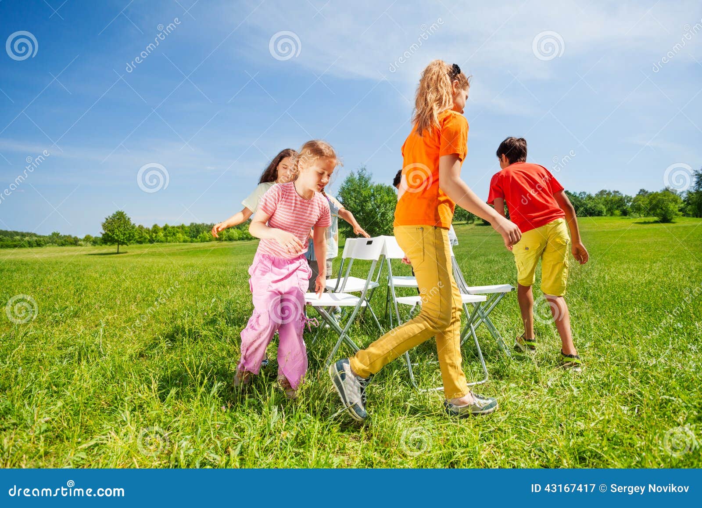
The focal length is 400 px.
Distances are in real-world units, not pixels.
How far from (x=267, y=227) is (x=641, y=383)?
9.15ft

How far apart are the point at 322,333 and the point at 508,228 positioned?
224 centimetres

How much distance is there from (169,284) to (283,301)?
17.3 ft

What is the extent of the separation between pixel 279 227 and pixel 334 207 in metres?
1.99

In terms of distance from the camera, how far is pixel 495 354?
3705 mm

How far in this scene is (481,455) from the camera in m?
2.06

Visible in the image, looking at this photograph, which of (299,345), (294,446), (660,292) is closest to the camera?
(294,446)

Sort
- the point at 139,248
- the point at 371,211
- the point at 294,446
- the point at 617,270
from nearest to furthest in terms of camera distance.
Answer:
the point at 294,446 < the point at 617,270 < the point at 139,248 < the point at 371,211

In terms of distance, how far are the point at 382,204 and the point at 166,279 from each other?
3552 centimetres

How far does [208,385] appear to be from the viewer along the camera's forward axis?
273 cm

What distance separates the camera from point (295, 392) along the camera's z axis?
2.52 m

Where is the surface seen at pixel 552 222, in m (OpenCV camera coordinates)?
(1.76, -0.28, 3.53)

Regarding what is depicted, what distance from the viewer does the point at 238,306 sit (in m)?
4.91

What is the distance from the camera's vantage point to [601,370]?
310 cm

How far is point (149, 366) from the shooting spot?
3.02m

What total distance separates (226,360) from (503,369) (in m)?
2.25

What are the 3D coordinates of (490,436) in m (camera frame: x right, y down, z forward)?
(0.79, 1.03, 2.28)

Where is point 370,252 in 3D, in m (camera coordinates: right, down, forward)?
(0.17, -0.01, 3.40)

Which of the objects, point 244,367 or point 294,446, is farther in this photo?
point 244,367

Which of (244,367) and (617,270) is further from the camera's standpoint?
(617,270)

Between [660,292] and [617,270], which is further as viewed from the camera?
[617,270]

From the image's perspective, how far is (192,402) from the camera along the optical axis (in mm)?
2383

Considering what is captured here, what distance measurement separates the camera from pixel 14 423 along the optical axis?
2225 mm
